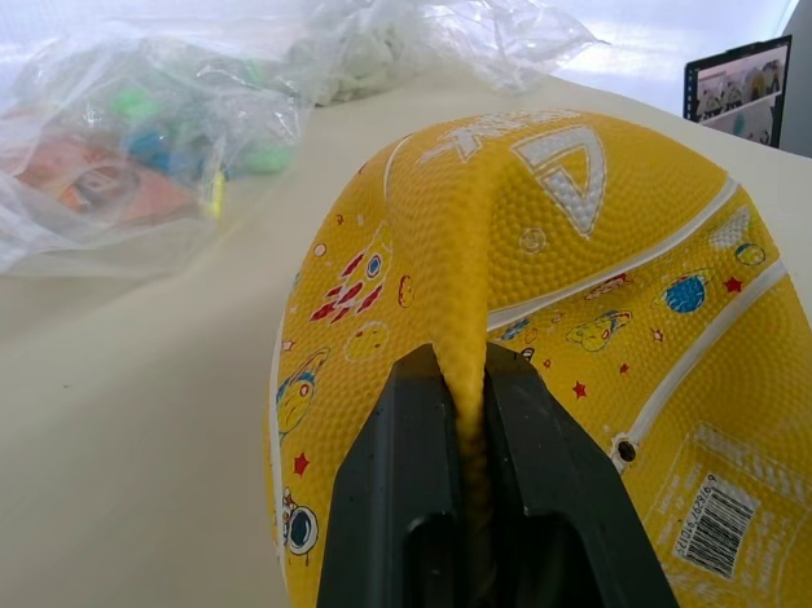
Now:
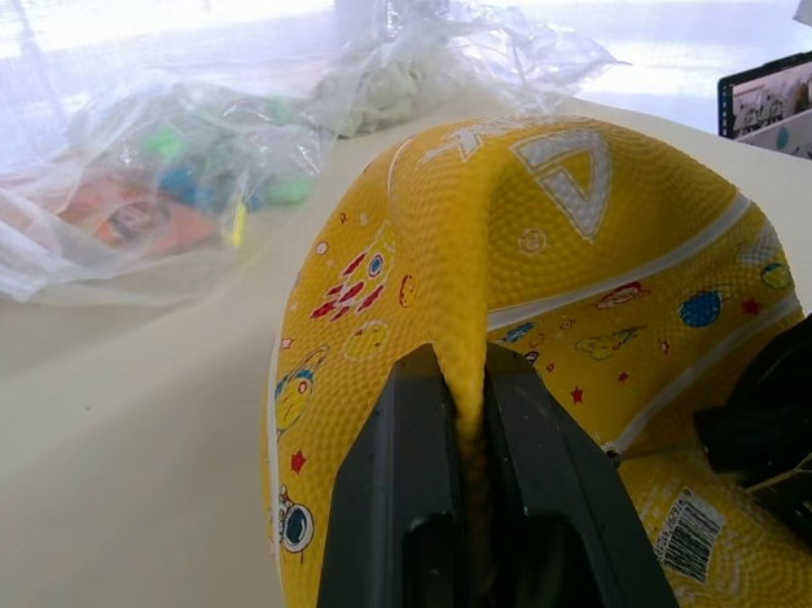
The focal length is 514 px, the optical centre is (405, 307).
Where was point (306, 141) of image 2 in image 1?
[284, 108]
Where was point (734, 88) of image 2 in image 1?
[699, 73]
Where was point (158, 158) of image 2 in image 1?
[126, 120]
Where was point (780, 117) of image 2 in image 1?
[738, 103]
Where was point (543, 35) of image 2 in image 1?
[523, 9]
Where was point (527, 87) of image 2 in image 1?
[505, 62]
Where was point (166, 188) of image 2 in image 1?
[134, 152]
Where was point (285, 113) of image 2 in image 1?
[260, 76]
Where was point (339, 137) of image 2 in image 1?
[316, 106]
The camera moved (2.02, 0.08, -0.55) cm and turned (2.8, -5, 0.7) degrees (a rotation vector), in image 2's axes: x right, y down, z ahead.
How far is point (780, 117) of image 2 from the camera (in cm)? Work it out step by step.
In image 1: (738, 103)
Lens distortion: small
With the camera's turn undone = (738, 103) rotated by (-2.8, 5, -0.7) degrees = (796, 115)
Parallax in x = 796 - 780 = 16 px
Pixels from centre = 796 - 405 = 391 px
Depth = (focal length * move right - pixels from centre * move ahead) / parallax = (514 * 2.02 - 391 * (-0.55)) / 16 = (1038.28 - (-215.05)) / 16 = 1253.33 / 16 = 78.3 cm
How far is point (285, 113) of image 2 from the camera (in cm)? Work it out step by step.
In image 1: (260, 76)
Lens distortion: small
With the camera's turn undone = (260, 76) rotated by (-2.8, 5, -0.7) degrees = (307, 111)
Parallax in x = 307 - 285 = 22 px
Pixels from centre = 307 - 405 = -98 px
Depth = (focal length * move right - pixels from centre * move ahead) / parallax = (514 * 2.02 - (-98) * (-0.55)) / 22 = (1038.28 - 53.9) / 22 = 984.38 / 22 = 44.7 cm
